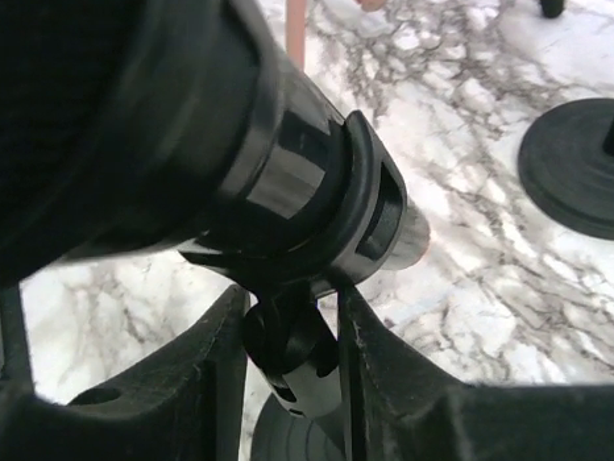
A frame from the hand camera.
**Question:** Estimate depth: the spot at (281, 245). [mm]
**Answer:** 103 mm.

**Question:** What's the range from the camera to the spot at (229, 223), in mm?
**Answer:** 84 mm.

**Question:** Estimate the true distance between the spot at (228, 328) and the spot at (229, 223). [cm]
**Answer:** 3.7 cm.

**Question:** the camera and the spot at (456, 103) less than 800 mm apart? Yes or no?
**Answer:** Yes.

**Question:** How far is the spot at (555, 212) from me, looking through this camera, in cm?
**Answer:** 31.9 cm.

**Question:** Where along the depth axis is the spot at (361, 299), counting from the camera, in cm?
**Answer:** 12.8 cm.

